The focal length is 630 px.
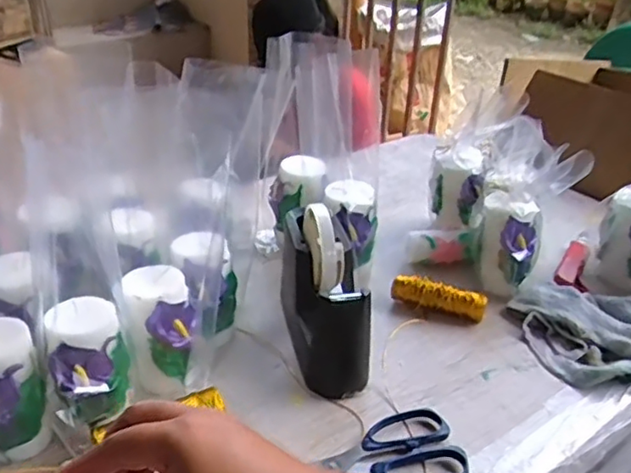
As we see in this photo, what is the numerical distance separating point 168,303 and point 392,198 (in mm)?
476

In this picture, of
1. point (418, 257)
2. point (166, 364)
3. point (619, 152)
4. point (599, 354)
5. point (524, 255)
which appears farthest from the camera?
point (619, 152)

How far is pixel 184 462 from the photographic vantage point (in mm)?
273

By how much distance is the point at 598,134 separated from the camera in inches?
40.15

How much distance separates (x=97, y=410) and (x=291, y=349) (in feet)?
0.641

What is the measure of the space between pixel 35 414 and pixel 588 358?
49.8 cm

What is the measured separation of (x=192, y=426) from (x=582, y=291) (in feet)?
1.724

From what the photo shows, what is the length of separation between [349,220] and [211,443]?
0.417 metres

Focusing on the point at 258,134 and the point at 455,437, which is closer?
the point at 455,437

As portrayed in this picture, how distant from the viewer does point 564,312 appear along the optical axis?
63.4 centimetres

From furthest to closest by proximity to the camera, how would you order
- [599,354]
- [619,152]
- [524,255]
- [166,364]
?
[619,152] → [524,255] → [599,354] → [166,364]

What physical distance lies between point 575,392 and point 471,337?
0.377 feet

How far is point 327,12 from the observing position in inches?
66.59

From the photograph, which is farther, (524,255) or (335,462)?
(524,255)

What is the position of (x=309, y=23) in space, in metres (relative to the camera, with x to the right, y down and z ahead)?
(-0.015, -0.522, 1.617)

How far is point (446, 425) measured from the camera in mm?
513

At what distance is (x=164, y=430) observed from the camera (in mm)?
279

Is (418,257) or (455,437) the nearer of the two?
(455,437)

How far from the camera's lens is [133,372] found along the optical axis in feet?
1.839

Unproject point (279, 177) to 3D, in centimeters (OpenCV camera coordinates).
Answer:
(-4.2, -6.8, 75.2)

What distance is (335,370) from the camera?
0.540m

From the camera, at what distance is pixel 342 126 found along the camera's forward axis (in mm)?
682

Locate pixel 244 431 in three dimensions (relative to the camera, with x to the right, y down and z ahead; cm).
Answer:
(-3.4, 9.5, 29.7)
